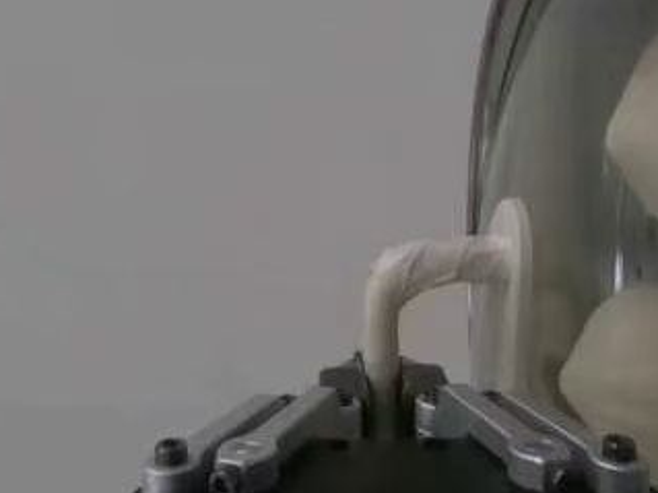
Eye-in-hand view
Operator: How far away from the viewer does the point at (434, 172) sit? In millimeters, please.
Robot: 513 millimeters
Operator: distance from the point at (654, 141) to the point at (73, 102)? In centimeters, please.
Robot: 41.6 centimeters
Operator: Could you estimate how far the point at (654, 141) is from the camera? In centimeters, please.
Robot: 22.5 centimeters
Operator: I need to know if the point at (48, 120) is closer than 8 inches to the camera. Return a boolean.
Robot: false
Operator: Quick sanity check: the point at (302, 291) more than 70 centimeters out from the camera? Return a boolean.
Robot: false
